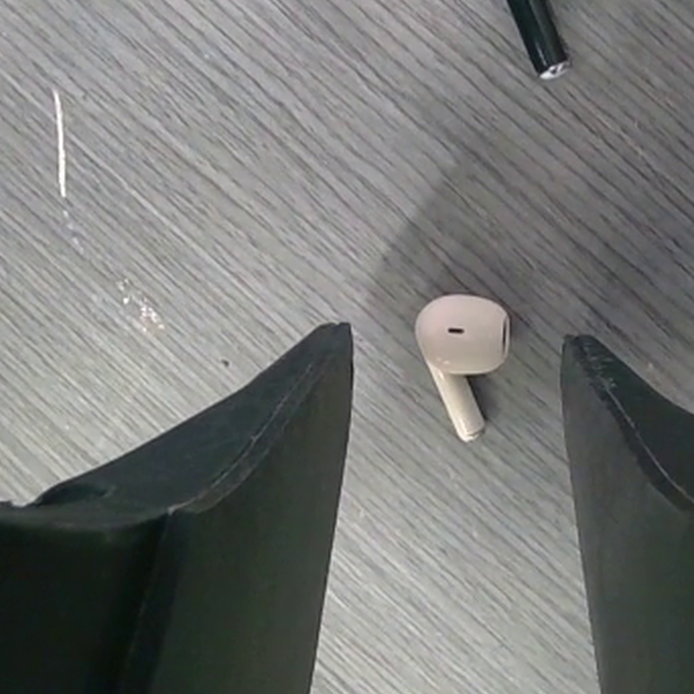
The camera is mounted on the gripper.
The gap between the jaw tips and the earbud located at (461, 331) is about 0.5 centimeters.
